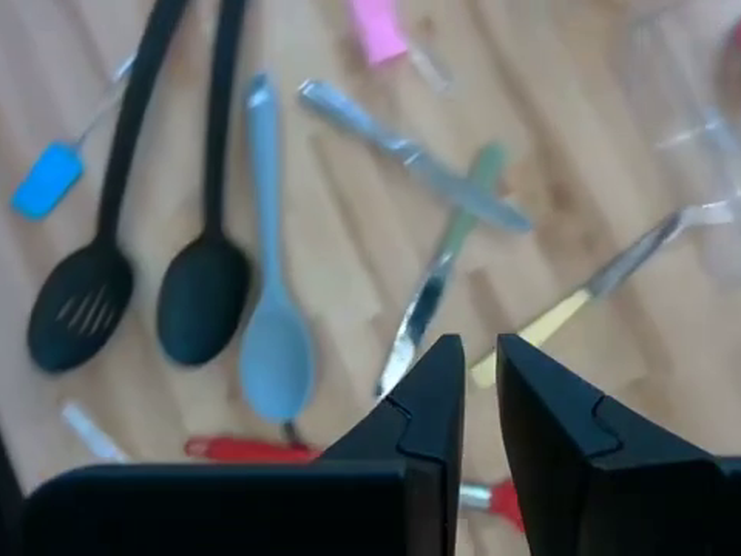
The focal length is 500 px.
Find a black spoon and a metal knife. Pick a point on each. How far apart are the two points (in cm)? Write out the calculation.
Black spoon: at (207, 275), depth ≈ 38.5 cm
Metal knife: at (321, 98), depth ≈ 40.2 cm
Gap in the image plane ≈ 16.5 cm
Depth gap = 40.2 - 38.5 = 1.7 cm
Distance = sqrt(gap in the image plane^2 + depth gap^2) = sqrt(16.5^2 + 1.7^2) = 16.6 cm
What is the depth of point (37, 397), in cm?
39.9
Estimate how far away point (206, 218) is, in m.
0.389
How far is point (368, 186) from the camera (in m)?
0.402
